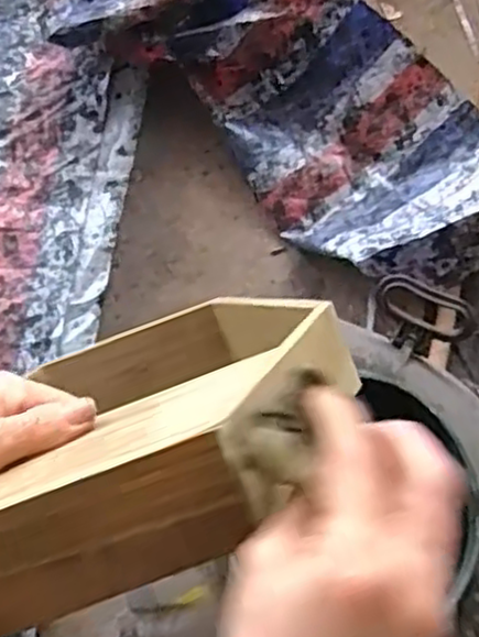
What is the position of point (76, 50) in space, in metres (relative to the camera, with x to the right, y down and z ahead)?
(-0.296, -0.488, 1.324)

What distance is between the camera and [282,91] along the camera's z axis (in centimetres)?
128.7

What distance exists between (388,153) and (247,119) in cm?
24.9

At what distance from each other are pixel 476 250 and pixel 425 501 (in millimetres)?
1011

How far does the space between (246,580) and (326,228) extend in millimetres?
1028

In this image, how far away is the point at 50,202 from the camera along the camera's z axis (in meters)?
1.268

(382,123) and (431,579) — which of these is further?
(382,123)

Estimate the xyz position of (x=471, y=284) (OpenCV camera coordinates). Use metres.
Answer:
(0.371, -0.058, 1.216)

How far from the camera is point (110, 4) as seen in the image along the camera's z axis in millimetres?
1199

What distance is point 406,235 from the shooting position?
44.69 inches

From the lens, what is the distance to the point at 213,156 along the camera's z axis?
1.328 m

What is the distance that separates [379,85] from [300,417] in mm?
1065

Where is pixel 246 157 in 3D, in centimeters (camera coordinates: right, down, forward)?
(1.1, -26.9, 123.8)

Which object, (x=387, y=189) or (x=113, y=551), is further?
(x=387, y=189)

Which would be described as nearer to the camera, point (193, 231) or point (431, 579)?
point (431, 579)

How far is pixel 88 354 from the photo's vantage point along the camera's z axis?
0.520 meters

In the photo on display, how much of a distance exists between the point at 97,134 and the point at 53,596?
1.090 metres

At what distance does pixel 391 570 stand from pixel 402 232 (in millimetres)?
938

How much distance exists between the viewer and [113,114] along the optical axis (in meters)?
1.308

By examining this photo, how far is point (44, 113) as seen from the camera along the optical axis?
1.307 m

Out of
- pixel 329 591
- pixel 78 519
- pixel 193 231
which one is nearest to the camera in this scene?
pixel 329 591

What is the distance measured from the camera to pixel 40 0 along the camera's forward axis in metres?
1.326

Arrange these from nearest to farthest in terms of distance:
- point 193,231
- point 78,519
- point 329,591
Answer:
1. point 329,591
2. point 78,519
3. point 193,231
